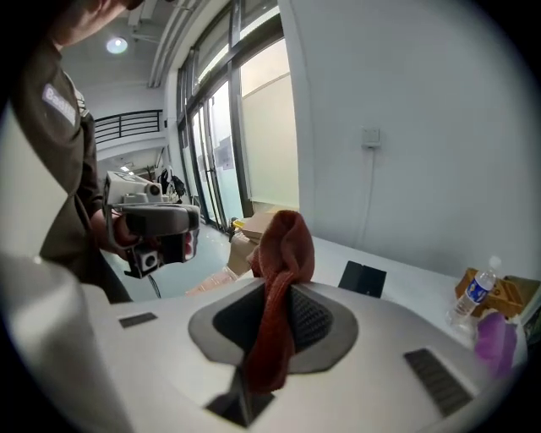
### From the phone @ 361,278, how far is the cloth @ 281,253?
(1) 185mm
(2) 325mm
(2) 325mm

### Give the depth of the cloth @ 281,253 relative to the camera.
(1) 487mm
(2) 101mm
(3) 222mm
(2) 101mm

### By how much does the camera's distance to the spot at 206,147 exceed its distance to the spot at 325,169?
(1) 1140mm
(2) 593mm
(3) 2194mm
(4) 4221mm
(1) 1140mm

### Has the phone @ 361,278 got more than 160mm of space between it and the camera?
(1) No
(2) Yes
(2) Yes

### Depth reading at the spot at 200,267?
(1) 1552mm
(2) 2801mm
(1) 1552mm

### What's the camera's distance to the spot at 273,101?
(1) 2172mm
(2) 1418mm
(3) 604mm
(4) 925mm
(4) 925mm

